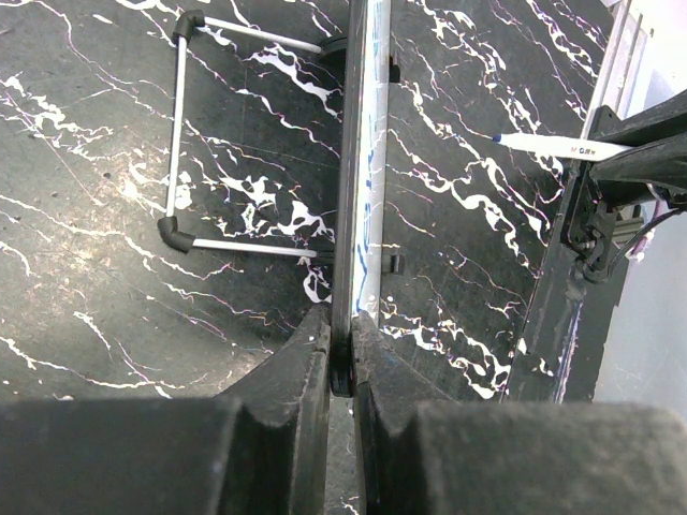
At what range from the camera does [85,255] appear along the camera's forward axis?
0.262 m

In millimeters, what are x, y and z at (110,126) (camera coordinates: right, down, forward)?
(-140, -79, 278)

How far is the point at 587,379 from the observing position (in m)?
0.472

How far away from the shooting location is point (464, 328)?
39.7 centimetres

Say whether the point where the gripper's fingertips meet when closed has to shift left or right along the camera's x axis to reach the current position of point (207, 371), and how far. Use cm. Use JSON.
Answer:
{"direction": "left", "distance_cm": 8.3}

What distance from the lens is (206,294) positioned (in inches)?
11.53

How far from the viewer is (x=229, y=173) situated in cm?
31.1

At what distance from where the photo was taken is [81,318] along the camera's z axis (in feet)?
0.841

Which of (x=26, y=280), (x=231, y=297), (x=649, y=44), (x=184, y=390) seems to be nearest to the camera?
(x=26, y=280)

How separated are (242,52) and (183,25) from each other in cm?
4.2

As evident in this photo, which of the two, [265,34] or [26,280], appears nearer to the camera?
[26,280]

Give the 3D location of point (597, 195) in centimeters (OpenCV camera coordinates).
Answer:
(27.9, -6.8, 50.6)

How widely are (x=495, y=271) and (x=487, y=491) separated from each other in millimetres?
417

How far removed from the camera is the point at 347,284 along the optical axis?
12.8cm

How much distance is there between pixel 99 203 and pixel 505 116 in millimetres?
375

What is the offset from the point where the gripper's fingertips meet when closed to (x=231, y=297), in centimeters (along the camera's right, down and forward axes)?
(-7.1, 0.7, 15.1)

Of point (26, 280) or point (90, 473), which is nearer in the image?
point (90, 473)

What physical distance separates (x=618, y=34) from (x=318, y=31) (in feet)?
1.514

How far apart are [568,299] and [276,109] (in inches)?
13.66

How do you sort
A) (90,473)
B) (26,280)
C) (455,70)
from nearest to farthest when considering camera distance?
(90,473)
(26,280)
(455,70)

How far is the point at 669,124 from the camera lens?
0.738ft

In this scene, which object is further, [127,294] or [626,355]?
[626,355]

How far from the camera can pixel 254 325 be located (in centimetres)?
30.6

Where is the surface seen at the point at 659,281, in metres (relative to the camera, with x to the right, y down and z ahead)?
(0.394, 0.030, 0.569)

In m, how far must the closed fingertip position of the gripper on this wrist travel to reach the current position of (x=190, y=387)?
0.171

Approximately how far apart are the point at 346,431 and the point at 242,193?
7.15 inches

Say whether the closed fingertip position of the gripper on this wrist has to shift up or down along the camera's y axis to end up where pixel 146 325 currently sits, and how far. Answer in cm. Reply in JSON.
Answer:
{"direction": "down", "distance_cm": 2.1}
